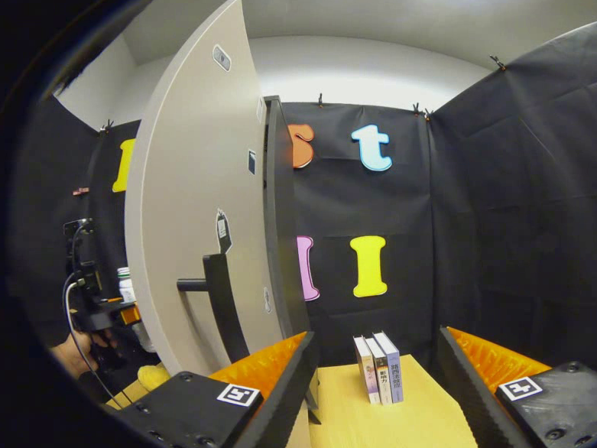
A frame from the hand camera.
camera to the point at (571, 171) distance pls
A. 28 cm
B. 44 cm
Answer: A
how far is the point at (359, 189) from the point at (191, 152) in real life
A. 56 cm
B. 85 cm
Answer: B
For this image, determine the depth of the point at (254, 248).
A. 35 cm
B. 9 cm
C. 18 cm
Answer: A
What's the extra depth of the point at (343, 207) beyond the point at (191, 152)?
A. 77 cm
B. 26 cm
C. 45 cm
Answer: A
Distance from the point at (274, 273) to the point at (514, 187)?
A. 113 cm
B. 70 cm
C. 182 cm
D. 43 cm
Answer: B
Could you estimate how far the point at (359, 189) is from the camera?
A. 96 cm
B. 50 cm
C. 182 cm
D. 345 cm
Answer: A
